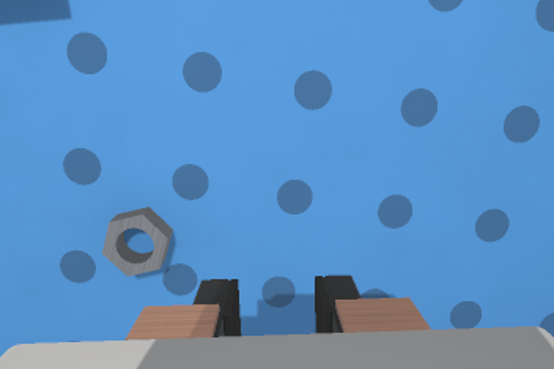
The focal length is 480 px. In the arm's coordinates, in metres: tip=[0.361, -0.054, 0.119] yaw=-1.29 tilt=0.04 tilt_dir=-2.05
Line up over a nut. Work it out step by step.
Nut: pixel (134, 257)
Spot straight below the gripper: (267, 204)
Gap right in the image ≈ -0.076 m
Gap up in the image ≈ -0.026 m
Image right, in the arm's axes = (cos(yaw), sin(yaw)) = (cos(-1.29), sin(-1.29)) = (0.277, -0.961)
Image up, in the arm's axes = (-sin(yaw), cos(yaw)) = (0.961, 0.277)
Move = gap right * image right + gap up * image up = -0.076 * (0.277, -0.961) + (-0.026) * (0.961, 0.277) = (-0.046, 0.066) m
Goal = tip + move = (0.361, -0.054) + (-0.046, 0.066) = (0.315, 0.012) m
Distance to move = sqrt((-0.046)^2 + 0.066^2) = 0.080 m
Lined up before the move (within 0.02 m)? 0.080 >= 0.02, so no
